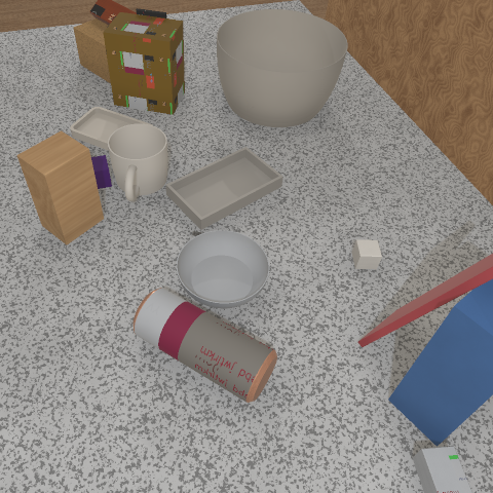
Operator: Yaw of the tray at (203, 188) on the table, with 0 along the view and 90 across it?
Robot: Roughly 45 degrees.
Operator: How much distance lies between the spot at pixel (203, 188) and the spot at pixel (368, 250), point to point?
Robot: Roughly 22.1 cm.
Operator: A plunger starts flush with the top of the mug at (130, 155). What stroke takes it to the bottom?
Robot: Roughly 5.5 cm.
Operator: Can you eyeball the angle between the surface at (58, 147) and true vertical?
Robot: Roughly 90 degrees.
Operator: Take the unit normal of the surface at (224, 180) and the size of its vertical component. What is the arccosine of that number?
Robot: Roughly 0 degrees.
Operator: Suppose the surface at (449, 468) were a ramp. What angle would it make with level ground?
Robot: Roughly 0 degrees.
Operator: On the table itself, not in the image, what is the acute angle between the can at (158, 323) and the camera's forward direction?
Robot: Roughly 65 degrees.
